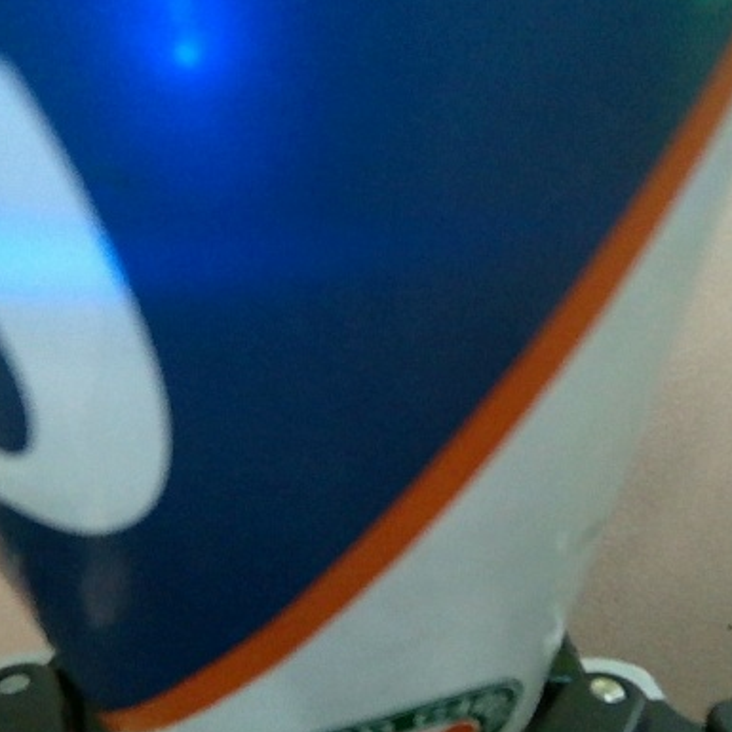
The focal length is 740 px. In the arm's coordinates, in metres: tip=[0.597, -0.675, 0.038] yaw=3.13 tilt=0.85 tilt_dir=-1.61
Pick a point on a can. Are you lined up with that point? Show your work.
Can: at (337, 270)
Where the gripper would land if lowered straight down: (336, 693)
Offset right in the picture ≈ 0.005 m
Offset up in the picture ≈ -0.017 m, after correcting for the viewing angle (in raw pixels, the point is above the landing spot)
Picture right, in the arm's axes = (cos(yaw), sin(yaw)) = (cos(3.13), sin(3.13)) = (-1.000, 0.012)
Picture up, in the arm's axes = (-sin(yaw), cos(yaw)) = (-0.012, -1.000)
Move = offset right · picture right + offset up · picture up = 0.005 · (-1.000, 0.012) + (-0.017) · (-0.012, -1.000) = (-0.005, 0.017) m
Goal = tip + move = (0.597, -0.675) + (-0.005, 0.017) = (0.592, -0.658) m
Length of the move = √((-0.005)² + 0.017²) = 0.018 m
Lined up (within 0.02 m)? 0.018 < 0.02, so yes
